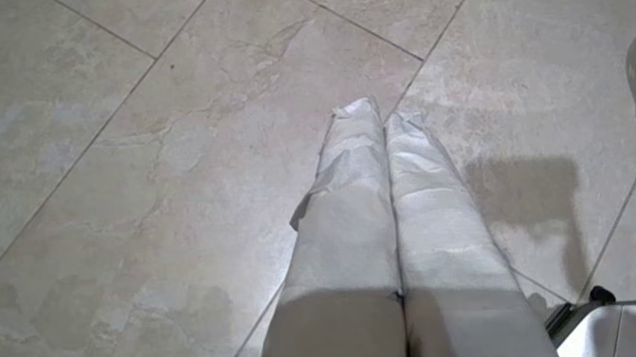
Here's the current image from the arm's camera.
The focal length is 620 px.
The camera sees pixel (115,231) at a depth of 82 centimeters.
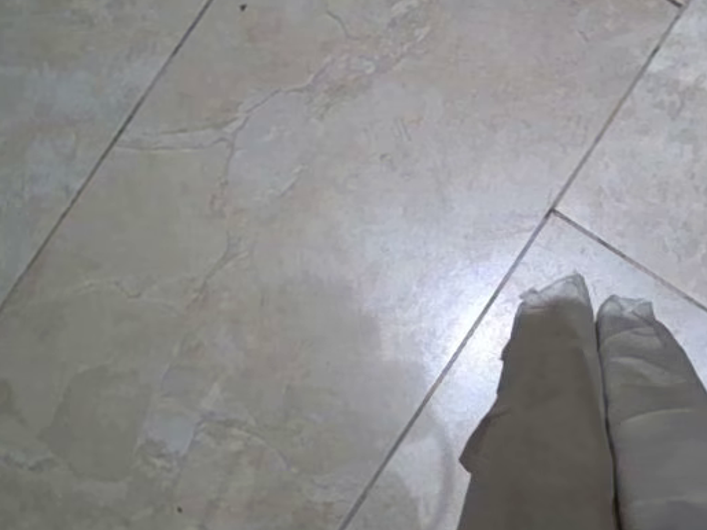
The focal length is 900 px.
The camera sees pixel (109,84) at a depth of 79 centimeters.
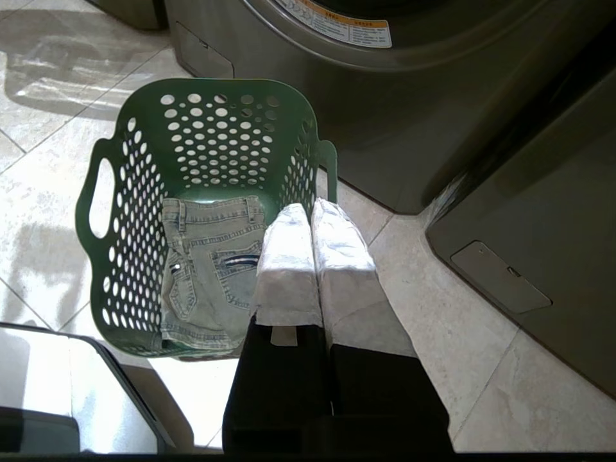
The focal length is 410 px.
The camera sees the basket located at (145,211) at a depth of 64 centimeters.
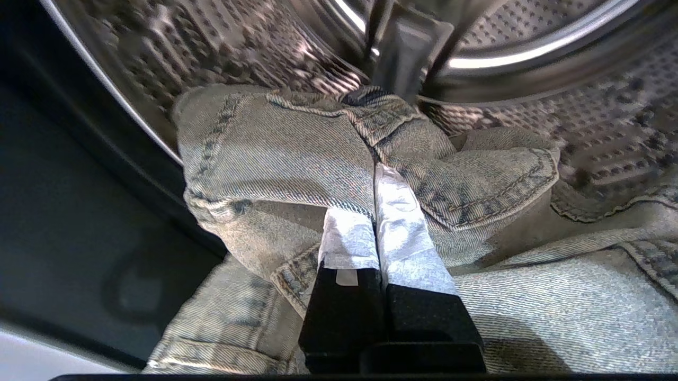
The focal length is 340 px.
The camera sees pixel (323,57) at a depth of 49 centimeters.
